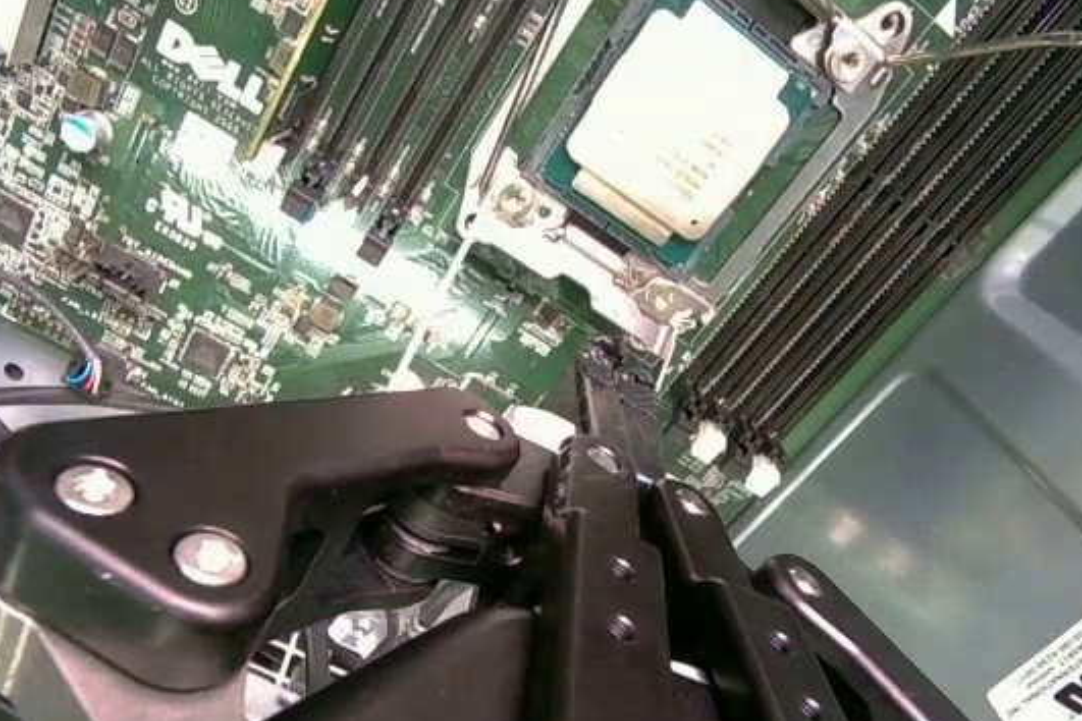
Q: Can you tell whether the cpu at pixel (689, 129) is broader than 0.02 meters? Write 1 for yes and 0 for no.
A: 1
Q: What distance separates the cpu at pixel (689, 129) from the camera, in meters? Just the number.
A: 0.191
